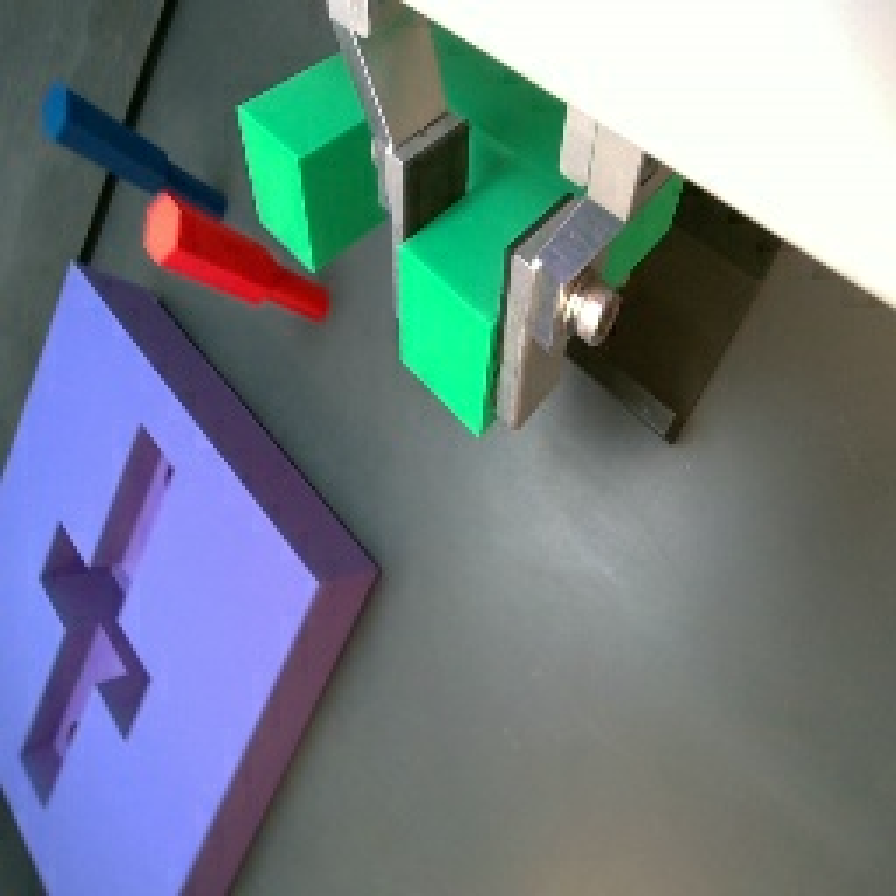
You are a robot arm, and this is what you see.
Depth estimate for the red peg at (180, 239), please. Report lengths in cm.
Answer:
About 22.0 centimeters
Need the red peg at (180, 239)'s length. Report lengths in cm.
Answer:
About 9.9 centimeters
